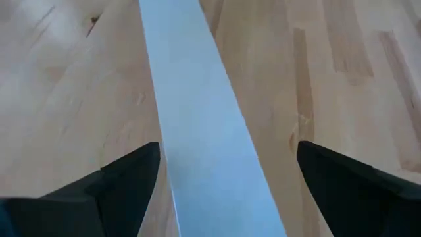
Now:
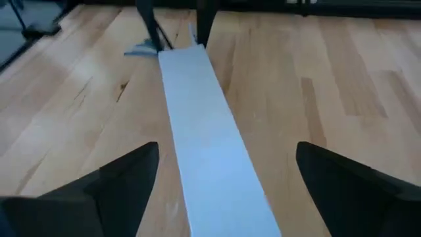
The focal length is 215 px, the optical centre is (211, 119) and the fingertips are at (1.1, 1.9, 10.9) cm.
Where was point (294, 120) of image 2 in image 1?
[282, 75]
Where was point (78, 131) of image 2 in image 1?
[38, 67]
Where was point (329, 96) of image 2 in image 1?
[320, 51]
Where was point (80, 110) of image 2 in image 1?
[40, 44]
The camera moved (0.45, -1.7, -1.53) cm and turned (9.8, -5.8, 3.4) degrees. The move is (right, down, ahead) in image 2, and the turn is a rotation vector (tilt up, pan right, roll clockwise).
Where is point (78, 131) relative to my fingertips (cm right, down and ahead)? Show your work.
Same point in image 1: (38, 67)
Lens distortion: small, but the shift is too small to rely on once the turn is undone
Depth: about 23.3 cm
Right of the camera = (x - centre x) * depth / focal length = (78 - 211) * 23.3 / 215 = -14.4 cm
Down from the camera = (y - centre y) * depth / focal length = (131 - 119) * 23.3 / 215 = 1.3 cm
From the fingertips = (right, down, depth) - fingertips = (-14.4, 1.3, 23.3) - (1.1, 1.9, 10.9) = (-15.5, -0.6, 12.4) cm
Between the fingers? no
